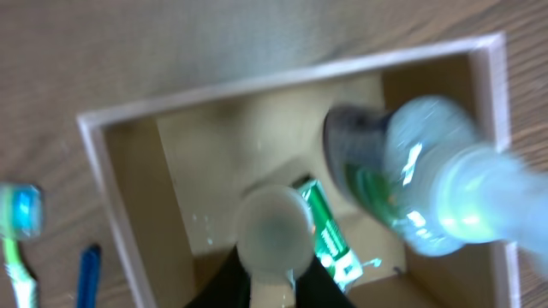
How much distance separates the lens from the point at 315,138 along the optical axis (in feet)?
0.753

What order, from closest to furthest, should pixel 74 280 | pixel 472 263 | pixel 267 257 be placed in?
pixel 267 257 < pixel 472 263 < pixel 74 280

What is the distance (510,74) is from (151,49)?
0.308m

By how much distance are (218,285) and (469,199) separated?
0.097 meters

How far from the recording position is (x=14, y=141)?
19.7 cm

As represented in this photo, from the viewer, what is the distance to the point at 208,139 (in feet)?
0.712

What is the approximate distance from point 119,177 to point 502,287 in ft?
0.685

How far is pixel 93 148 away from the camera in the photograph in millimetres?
112

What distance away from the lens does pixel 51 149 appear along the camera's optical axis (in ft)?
0.660

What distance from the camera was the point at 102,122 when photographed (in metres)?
0.112

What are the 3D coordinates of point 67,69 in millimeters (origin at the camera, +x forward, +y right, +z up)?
(196, -149, 61)

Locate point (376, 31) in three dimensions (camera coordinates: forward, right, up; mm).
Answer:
(226, 82, 101)

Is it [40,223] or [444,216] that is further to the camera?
[40,223]

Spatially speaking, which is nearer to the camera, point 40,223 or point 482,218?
point 482,218

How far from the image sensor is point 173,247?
0.181 m

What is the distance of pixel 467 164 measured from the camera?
0.355ft

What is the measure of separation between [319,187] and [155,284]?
132 mm

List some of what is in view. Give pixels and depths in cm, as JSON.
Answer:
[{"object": "toothbrush", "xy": [19, 215], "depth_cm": 19.7}]
